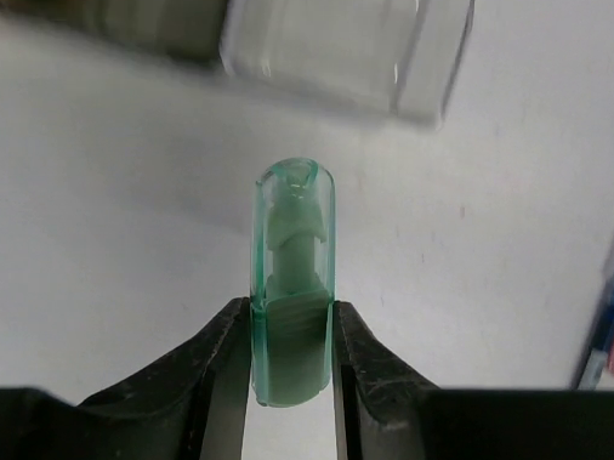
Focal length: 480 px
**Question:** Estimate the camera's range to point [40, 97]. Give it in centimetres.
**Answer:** 22.5

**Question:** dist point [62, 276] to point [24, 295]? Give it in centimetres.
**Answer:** 2.4

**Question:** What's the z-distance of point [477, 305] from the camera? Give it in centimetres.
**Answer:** 24.5

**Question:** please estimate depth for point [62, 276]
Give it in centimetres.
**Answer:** 24.2

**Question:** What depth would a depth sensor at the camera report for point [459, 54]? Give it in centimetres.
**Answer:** 22.1

